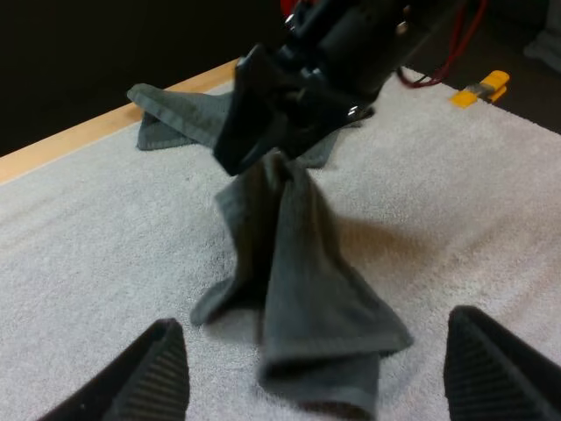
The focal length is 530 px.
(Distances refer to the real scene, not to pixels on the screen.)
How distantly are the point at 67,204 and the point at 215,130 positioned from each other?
19.8 centimetres

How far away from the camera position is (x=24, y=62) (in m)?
0.790

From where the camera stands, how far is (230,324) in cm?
48.7

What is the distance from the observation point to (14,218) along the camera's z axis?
59.5 cm

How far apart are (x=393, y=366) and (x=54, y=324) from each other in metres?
0.306

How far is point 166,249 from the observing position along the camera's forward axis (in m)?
0.556

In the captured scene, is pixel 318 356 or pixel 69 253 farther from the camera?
pixel 69 253

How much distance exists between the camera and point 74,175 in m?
0.646

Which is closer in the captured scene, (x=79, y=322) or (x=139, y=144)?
(x=79, y=322)

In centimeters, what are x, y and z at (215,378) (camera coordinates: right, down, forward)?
(-6.4, 13.3, 44.9)

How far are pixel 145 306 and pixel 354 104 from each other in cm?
29.6

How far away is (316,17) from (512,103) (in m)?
0.971

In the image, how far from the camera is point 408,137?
68.8 centimetres

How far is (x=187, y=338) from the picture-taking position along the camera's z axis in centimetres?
47.8

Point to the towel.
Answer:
[298, 281]

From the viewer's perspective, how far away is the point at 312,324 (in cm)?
46.6

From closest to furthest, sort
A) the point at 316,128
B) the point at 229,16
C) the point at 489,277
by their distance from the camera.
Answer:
the point at 316,128, the point at 489,277, the point at 229,16

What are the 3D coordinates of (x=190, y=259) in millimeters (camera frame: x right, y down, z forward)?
(-103, 40, 546)
